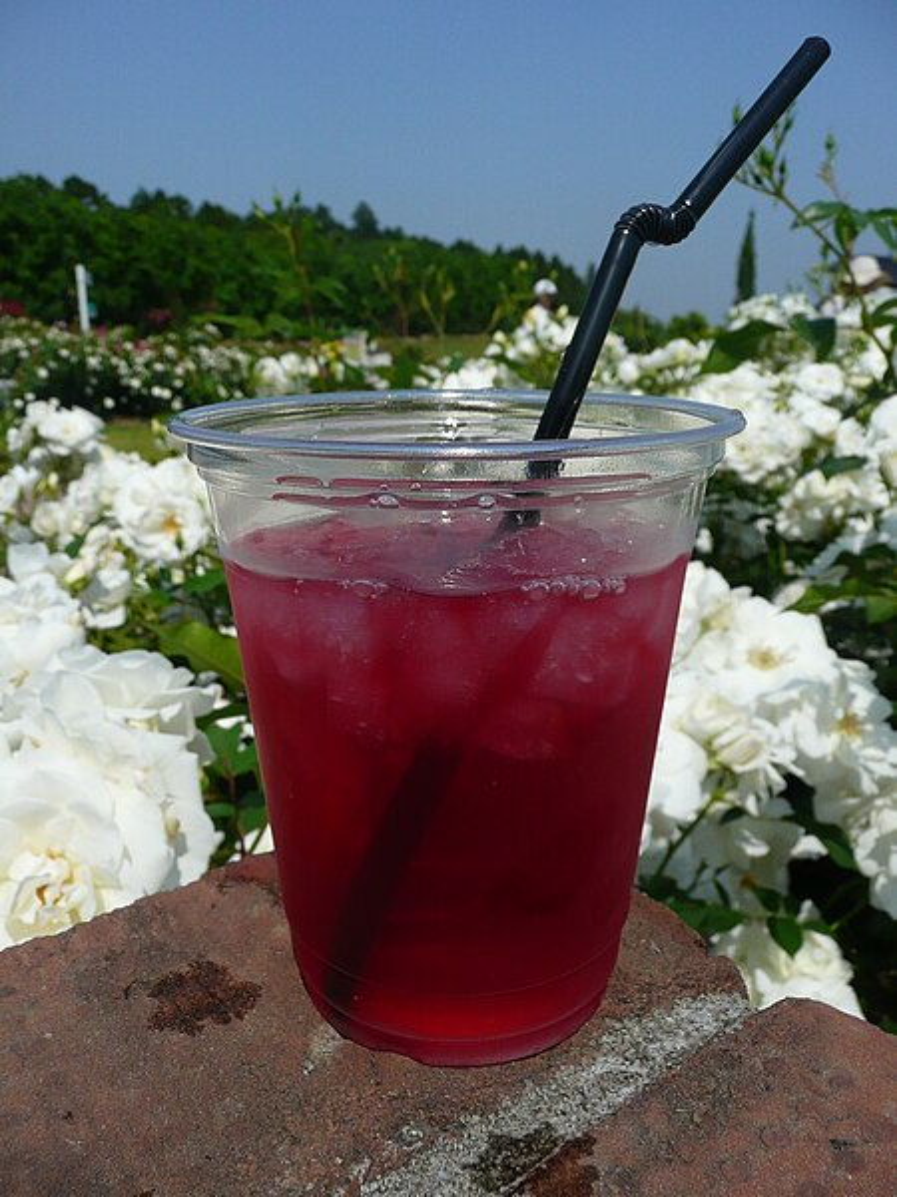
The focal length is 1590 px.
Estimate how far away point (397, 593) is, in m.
0.255
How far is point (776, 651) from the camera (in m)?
0.391
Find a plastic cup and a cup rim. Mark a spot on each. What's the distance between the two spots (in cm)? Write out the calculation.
Plastic cup: at (453, 691), depth ≈ 25.9 cm
Cup rim: at (451, 449), depth ≈ 24.2 cm
Gap across the image ≈ 3.8 cm
Depth gap = 25.9 - 24.2 = 1.7 cm
Total distance = sqrt(gap across the image^2 + depth gap^2) = sqrt(3.8^2 + 1.7^2) = 4.2 cm
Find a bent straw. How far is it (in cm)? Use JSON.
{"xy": [555, 421], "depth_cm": 26.3}
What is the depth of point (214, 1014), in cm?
29.7
